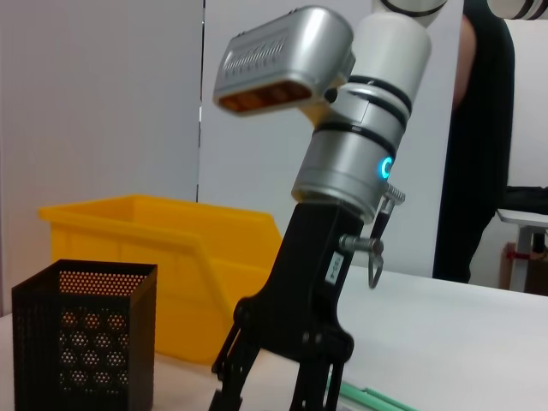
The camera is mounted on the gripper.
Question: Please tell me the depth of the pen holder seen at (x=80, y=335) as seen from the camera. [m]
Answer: The pen holder seen at (x=80, y=335) sits about 0.319 meters away.

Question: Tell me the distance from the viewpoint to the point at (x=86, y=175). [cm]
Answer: It's about 66.0 centimeters away.

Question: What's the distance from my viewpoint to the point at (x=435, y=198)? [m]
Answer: Somewhere near 0.804 meters.

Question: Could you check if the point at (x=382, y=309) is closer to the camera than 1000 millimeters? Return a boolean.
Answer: True

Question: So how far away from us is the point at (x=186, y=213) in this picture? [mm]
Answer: The camera is 596 millimeters from the point at (x=186, y=213).

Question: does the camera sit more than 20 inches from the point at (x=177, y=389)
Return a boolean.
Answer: False

